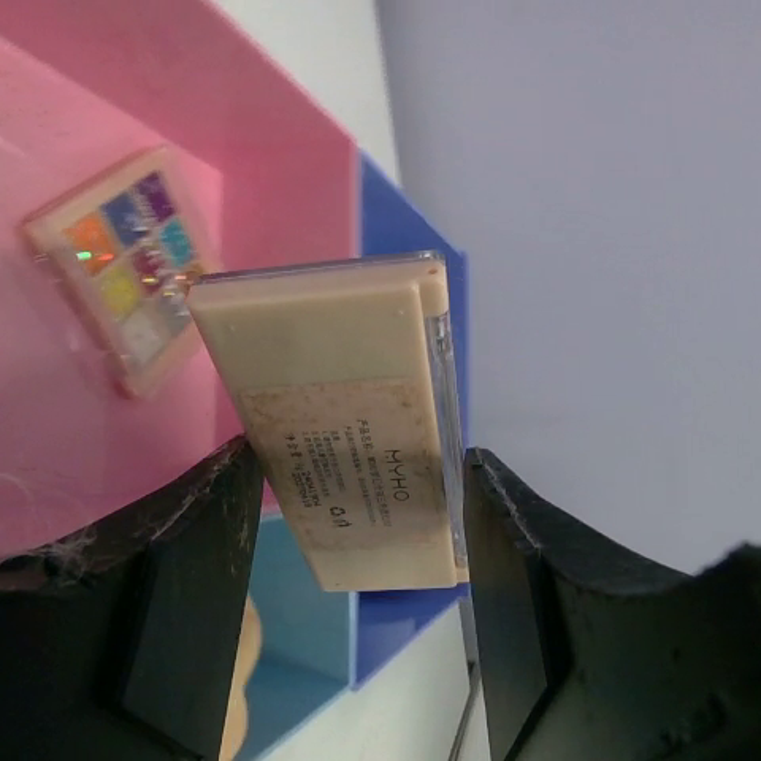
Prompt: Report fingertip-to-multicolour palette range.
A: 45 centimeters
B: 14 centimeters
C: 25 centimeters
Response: B

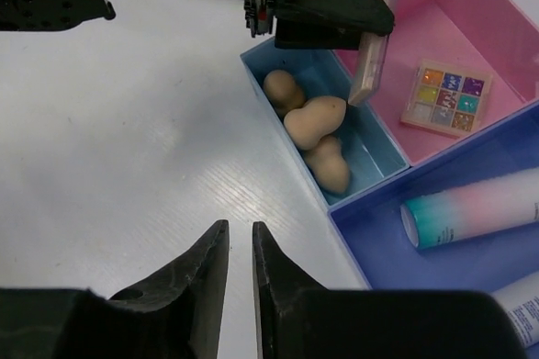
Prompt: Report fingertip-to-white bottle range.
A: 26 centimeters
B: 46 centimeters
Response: A

